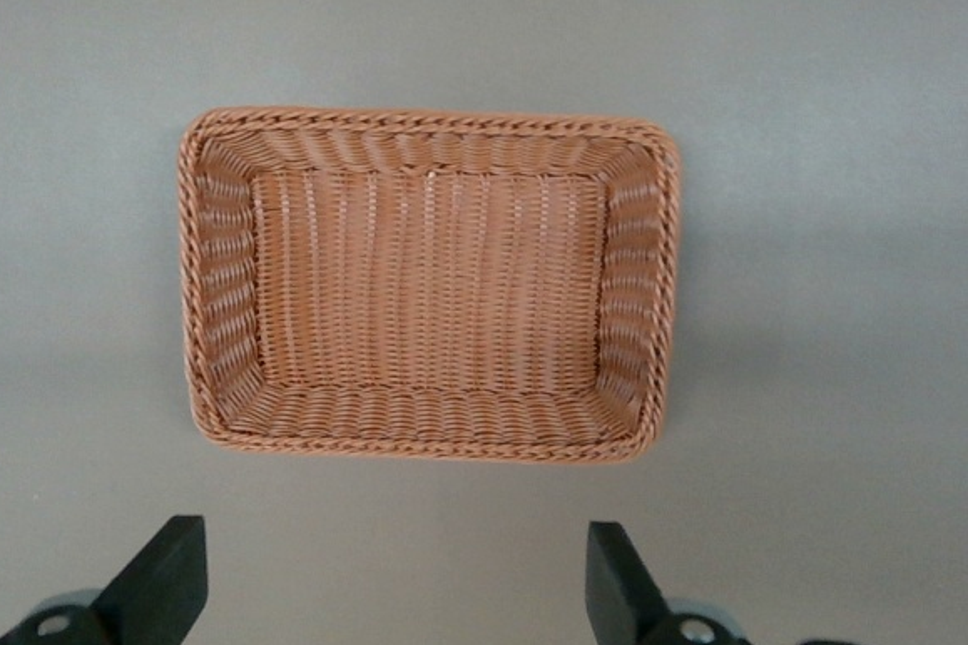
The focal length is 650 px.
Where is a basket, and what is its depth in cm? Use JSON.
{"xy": [417, 283], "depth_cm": 51.5}
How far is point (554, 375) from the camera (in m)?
0.525
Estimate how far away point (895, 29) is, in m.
0.481
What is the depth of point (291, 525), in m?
0.554
